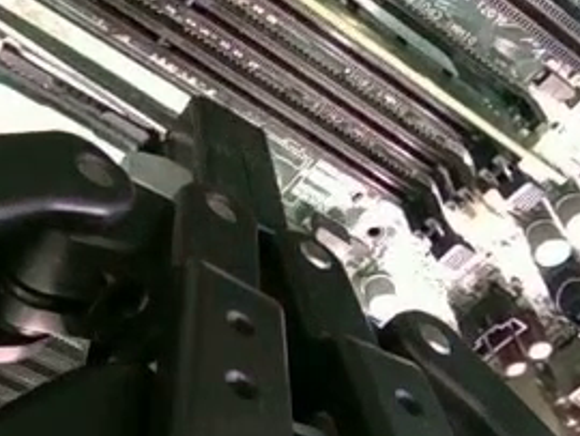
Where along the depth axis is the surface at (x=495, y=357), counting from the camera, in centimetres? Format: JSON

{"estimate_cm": 23.2}

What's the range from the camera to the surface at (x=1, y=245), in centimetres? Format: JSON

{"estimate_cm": 9.8}

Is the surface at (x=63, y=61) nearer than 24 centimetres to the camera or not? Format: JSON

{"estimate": true}

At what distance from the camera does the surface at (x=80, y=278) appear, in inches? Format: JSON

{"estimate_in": 4.2}

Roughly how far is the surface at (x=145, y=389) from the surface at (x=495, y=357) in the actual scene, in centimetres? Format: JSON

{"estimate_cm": 16.3}

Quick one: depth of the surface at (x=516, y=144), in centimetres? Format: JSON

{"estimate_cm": 16.2}

